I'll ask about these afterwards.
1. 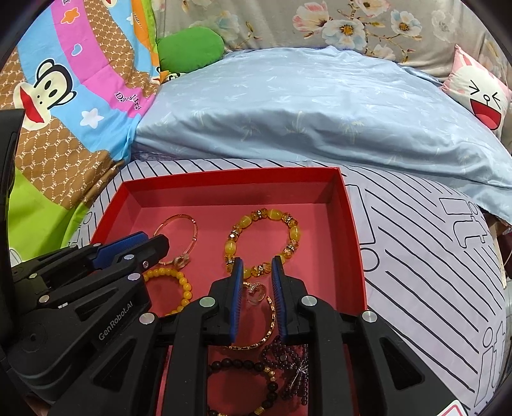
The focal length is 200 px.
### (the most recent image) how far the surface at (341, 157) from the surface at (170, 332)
Close to 329 millimeters.

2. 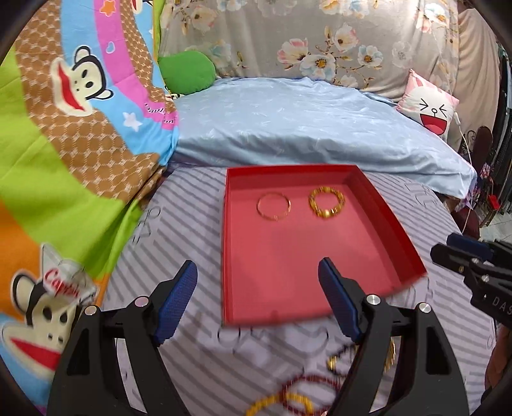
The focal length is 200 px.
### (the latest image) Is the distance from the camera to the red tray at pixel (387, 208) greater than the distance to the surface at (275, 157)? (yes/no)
No

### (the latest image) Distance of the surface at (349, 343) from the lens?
It's roughly 164 millimeters from the lens.

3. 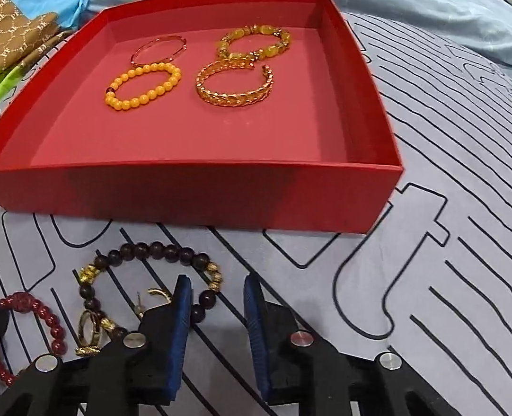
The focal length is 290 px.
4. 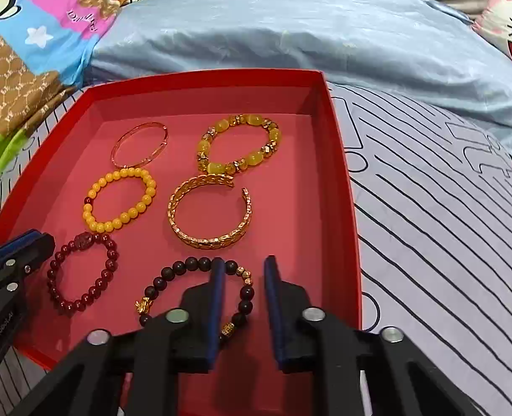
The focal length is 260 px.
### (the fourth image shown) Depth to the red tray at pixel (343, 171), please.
Estimated at 132 millimeters.

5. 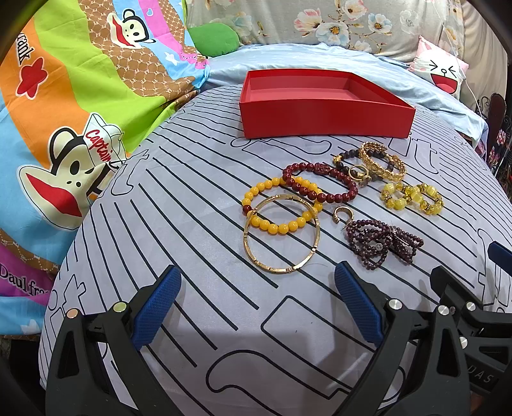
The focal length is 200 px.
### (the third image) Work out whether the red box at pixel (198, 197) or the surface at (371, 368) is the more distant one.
My answer is the red box at pixel (198, 197).

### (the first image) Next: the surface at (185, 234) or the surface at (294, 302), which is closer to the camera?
Should be the surface at (294, 302).

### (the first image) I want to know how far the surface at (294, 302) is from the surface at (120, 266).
Somewhere around 88 millimeters.

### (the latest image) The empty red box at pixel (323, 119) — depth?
Around 207 millimeters.

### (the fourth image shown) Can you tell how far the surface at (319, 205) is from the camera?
Around 175 millimeters.

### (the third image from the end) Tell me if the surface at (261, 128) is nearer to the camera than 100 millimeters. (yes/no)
No

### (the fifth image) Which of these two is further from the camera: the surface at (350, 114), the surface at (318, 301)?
That's the surface at (350, 114).

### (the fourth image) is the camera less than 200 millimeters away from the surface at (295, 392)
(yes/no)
Yes

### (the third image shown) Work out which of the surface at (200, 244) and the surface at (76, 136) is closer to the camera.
The surface at (200, 244).

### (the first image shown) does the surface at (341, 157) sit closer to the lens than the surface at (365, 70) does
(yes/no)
Yes

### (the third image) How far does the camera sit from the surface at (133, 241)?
Estimated at 144 millimeters.

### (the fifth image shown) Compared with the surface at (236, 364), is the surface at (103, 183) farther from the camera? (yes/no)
Yes

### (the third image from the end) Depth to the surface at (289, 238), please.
That's 142 millimeters.

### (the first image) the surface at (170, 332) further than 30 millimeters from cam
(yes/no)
Yes

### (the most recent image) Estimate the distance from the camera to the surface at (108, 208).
It's roughly 180 millimeters from the lens.

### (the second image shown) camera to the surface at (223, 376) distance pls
The surface at (223, 376) sits about 145 millimeters away.

